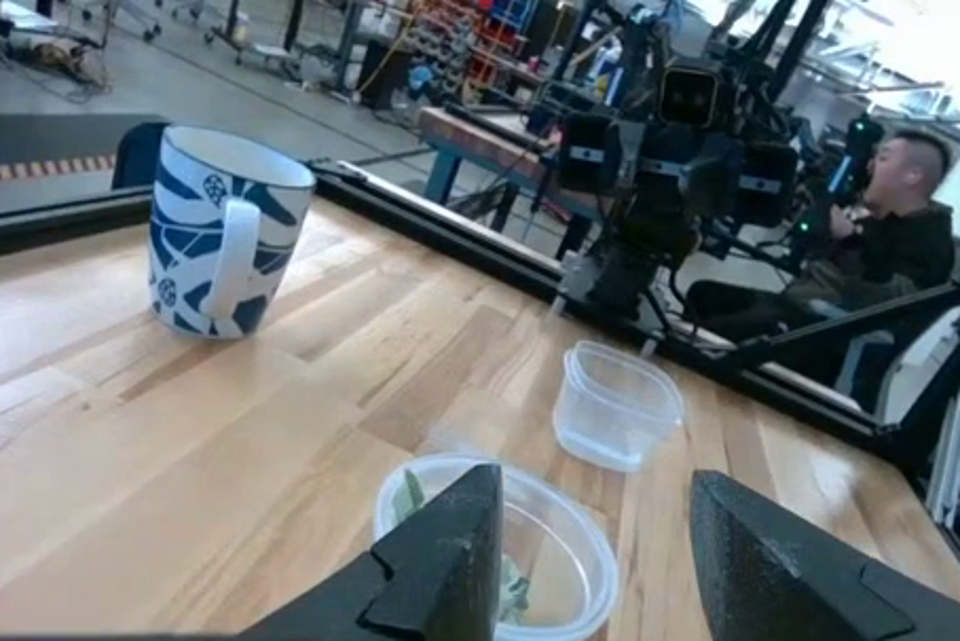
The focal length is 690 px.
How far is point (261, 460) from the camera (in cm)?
34.7
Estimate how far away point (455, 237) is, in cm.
77.5
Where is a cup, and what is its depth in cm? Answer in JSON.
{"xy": [231, 187], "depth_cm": 37.9}
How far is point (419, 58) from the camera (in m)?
4.398
